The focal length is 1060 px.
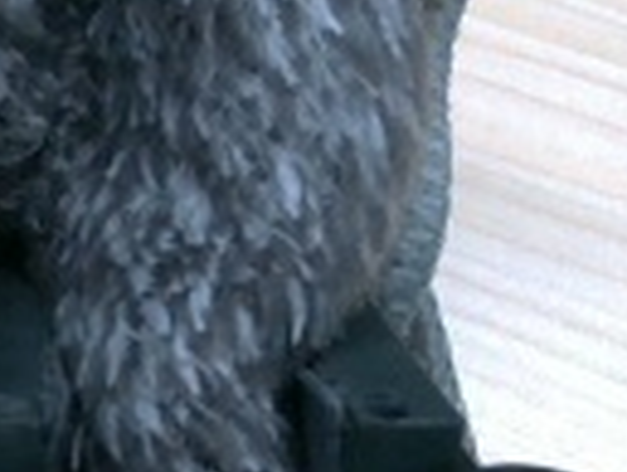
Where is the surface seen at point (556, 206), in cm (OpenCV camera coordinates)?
(4.8, -0.6, 23.9)

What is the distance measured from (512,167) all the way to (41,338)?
0.176 meters

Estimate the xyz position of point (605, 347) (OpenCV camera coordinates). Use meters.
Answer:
(0.054, 0.022, 0.223)

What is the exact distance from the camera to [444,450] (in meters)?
0.077

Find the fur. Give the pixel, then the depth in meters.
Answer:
(172, 172), 0.080 meters

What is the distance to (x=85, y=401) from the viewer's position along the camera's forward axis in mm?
77

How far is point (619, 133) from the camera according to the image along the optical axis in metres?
0.253

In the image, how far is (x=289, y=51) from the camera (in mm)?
80

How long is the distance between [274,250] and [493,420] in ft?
0.455

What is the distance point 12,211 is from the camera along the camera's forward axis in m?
0.087

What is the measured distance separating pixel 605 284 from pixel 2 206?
166mm

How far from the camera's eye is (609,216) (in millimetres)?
240

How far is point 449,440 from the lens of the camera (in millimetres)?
77

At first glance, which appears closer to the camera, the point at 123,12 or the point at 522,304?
the point at 123,12

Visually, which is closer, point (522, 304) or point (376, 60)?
point (376, 60)

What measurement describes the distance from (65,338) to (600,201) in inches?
7.08

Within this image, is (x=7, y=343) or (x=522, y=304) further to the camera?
(x=522, y=304)

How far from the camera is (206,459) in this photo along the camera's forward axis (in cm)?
7.6
